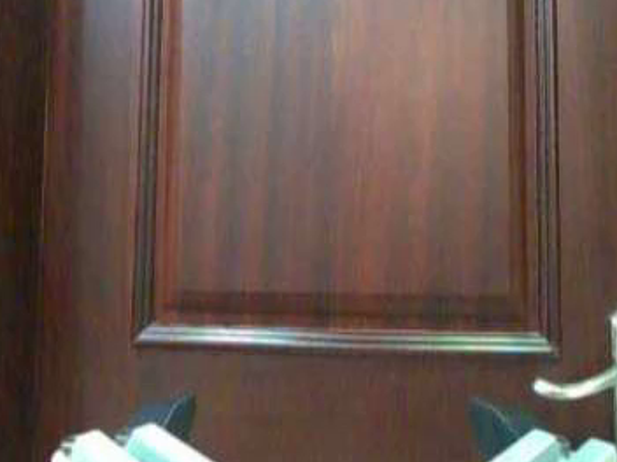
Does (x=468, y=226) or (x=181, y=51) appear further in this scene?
(x=181, y=51)

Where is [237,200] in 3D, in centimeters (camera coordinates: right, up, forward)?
(-7.8, 2.5, 63.5)

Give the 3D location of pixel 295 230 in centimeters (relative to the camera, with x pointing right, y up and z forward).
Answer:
(-1.4, 0.1, 62.3)

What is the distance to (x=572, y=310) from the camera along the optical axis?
0.573 m

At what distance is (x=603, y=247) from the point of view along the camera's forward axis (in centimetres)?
57.1

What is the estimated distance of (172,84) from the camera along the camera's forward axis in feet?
2.148

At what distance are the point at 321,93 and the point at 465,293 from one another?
0.725ft

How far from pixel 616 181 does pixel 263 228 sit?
363 millimetres

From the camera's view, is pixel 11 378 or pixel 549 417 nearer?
pixel 549 417

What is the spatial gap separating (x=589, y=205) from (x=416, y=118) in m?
0.185

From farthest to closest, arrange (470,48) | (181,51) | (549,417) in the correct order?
(181,51) > (470,48) > (549,417)

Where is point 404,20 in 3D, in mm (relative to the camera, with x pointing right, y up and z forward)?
(103, 171, 619)

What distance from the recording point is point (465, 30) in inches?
23.91

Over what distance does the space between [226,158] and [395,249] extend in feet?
0.657

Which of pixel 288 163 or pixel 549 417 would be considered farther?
pixel 288 163

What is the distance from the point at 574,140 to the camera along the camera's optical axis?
58.2cm

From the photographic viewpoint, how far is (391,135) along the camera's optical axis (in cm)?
61.3

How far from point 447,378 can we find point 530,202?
0.524 ft

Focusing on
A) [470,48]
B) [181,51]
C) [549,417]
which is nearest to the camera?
[549,417]

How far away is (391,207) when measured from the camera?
608 mm

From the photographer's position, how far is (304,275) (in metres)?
0.619

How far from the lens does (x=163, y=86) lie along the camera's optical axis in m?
0.656

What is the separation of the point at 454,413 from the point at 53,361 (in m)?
0.448
